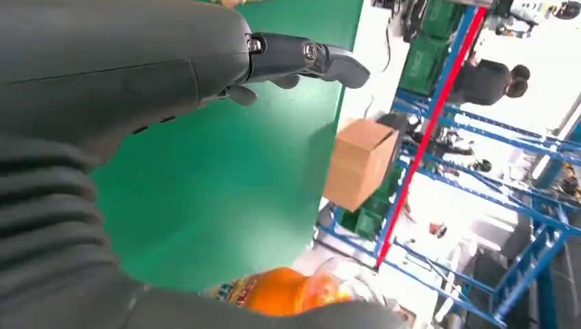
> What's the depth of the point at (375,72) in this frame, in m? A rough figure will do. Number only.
0.92
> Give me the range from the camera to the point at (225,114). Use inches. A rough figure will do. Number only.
17
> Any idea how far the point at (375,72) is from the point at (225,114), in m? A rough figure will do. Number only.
0.65
